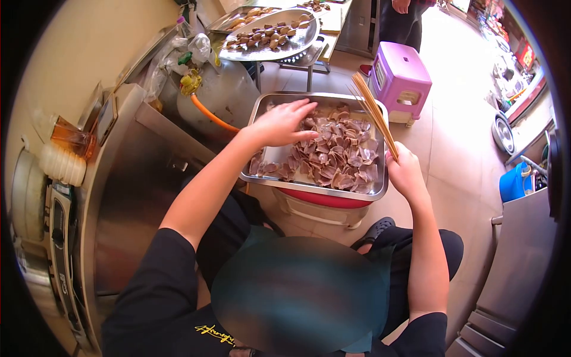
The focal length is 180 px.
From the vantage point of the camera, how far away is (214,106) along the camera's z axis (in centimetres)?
54.9

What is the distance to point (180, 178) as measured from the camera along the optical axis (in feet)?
1.87

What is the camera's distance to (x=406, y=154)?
0.29 metres

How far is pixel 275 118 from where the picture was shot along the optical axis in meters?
0.36

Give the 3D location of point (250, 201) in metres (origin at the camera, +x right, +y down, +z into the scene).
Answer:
(-0.123, 0.098, 0.676)

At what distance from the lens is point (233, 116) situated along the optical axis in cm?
59.0

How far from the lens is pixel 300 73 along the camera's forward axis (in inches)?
45.72

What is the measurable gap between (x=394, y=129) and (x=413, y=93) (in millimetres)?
290

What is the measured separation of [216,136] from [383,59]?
816 millimetres

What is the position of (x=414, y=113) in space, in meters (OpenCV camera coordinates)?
(0.684, -0.325, 0.731)

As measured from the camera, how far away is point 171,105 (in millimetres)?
684

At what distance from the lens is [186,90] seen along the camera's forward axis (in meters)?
0.43

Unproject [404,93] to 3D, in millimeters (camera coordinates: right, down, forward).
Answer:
(562, -378, 645)

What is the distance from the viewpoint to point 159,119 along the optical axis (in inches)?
14.84
